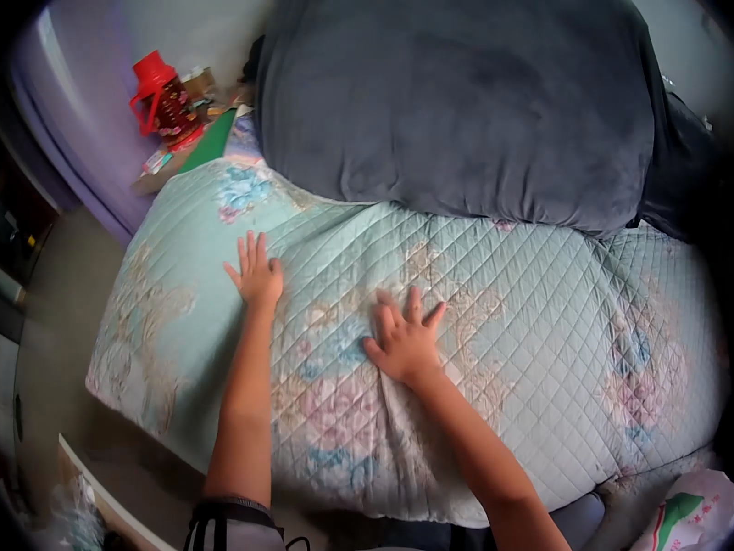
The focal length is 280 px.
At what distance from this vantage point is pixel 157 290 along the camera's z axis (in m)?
0.371

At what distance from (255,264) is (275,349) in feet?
0.567

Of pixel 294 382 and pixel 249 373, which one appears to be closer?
pixel 249 373

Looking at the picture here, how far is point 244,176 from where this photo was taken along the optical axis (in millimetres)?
493

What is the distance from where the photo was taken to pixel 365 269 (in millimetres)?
480

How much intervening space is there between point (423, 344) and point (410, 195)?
0.252m

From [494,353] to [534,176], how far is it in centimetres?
30.1

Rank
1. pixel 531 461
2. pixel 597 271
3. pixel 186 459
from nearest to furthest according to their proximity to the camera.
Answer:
1. pixel 531 461
2. pixel 186 459
3. pixel 597 271

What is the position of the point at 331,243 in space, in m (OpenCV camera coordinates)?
(-0.063, -0.057, 0.504)

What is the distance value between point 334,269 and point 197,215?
273mm

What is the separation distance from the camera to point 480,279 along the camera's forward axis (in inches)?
17.71

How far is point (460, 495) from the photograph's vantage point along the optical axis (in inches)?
11.64

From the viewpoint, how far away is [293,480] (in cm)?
34.0

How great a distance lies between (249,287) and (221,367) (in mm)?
154

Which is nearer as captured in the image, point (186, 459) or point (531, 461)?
point (531, 461)

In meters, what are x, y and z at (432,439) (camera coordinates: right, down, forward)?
(0.090, 0.226, 0.336)

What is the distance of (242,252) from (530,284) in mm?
533

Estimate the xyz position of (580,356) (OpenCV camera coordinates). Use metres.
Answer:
(0.360, 0.134, 0.364)

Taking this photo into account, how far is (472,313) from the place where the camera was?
0.422 meters

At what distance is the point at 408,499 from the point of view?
303 mm

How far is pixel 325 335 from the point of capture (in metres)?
0.429

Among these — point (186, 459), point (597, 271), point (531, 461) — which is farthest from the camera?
point (597, 271)

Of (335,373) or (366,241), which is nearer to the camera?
(335,373)
